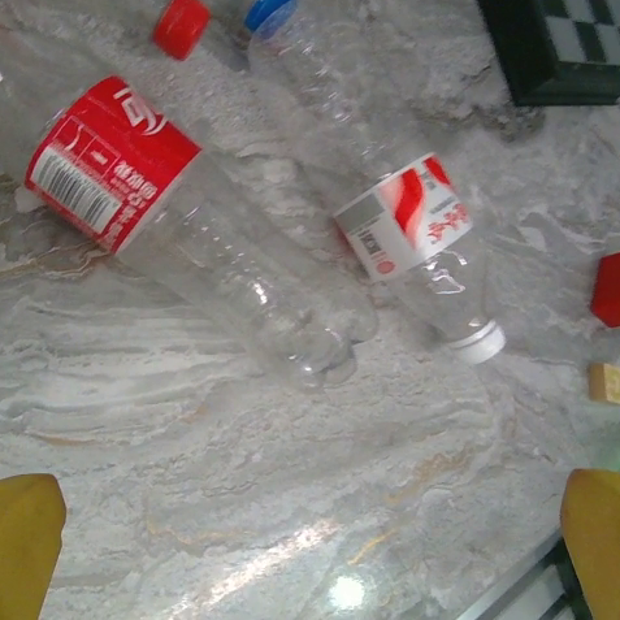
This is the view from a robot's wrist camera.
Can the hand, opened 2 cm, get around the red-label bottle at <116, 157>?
no

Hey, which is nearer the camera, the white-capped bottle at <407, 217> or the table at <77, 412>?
table

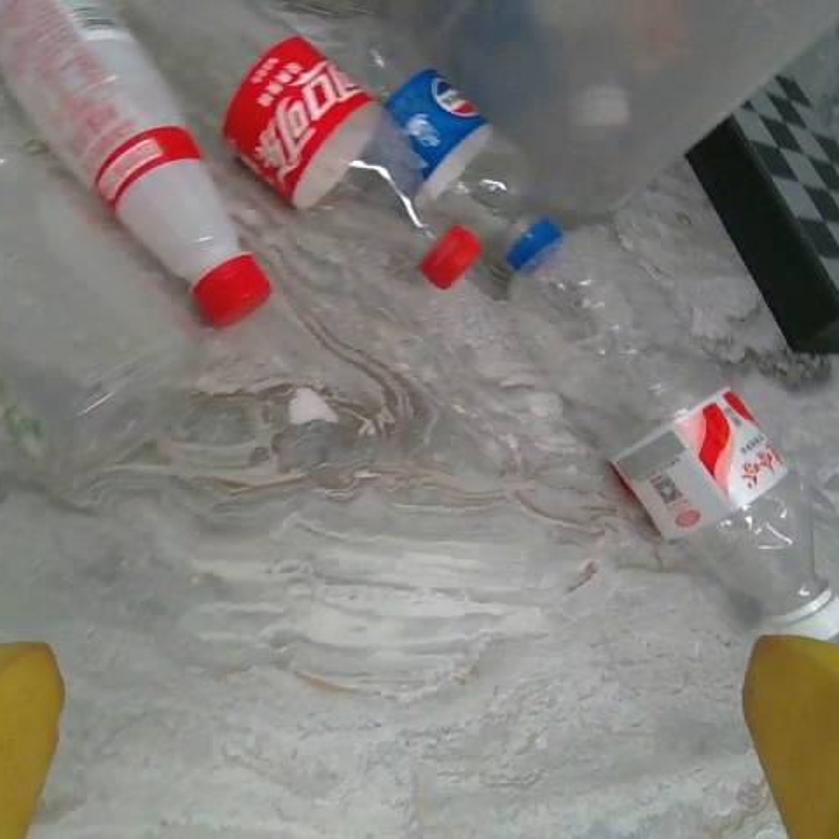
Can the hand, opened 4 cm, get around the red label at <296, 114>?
no

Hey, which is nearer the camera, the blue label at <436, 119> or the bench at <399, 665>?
bench

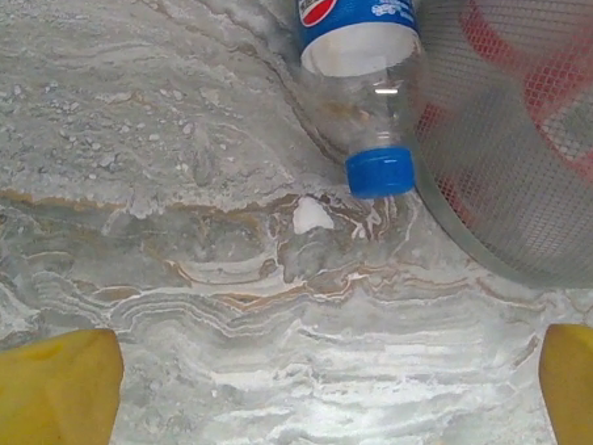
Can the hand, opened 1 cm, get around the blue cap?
no

